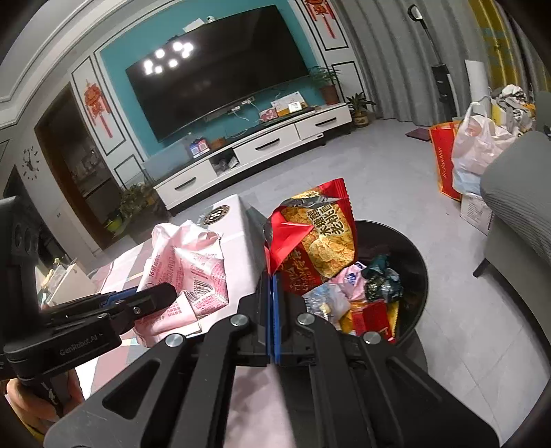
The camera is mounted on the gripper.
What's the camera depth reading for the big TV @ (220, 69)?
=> 1.59 metres.
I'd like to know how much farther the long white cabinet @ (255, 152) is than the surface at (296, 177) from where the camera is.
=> 0.27 metres.
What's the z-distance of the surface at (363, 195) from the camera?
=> 1.08 metres.
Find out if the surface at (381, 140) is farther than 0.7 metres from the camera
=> Yes.
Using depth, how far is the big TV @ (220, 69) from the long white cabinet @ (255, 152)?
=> 0.93 metres.
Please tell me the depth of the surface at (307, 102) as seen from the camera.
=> 1.95 metres.
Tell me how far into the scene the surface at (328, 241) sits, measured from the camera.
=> 0.13 metres.
